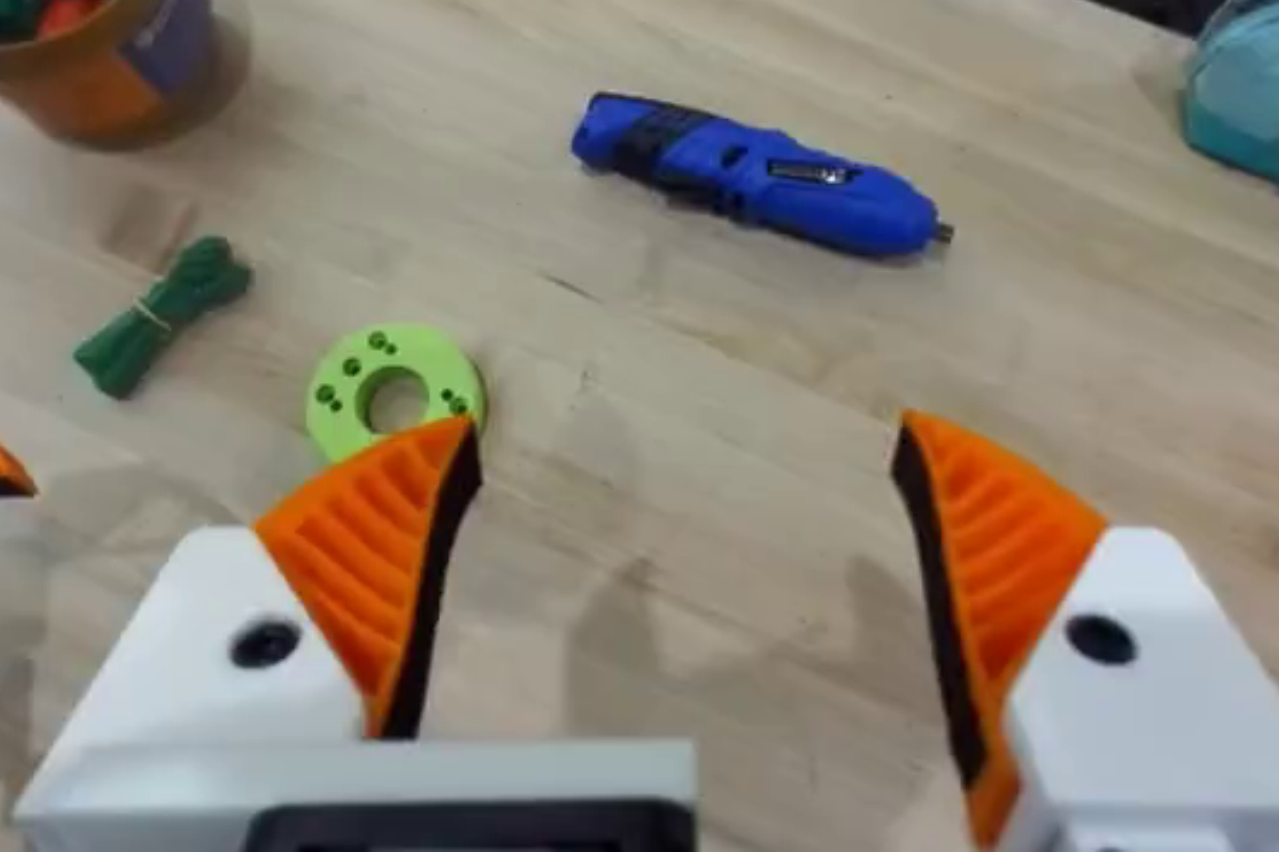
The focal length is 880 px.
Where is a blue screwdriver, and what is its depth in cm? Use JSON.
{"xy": [734, 167], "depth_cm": 48.1}
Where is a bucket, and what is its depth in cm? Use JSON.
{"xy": [107, 80], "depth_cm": 46.4}
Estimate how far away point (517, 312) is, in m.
0.498
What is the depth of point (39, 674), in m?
0.441
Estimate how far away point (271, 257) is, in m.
0.504
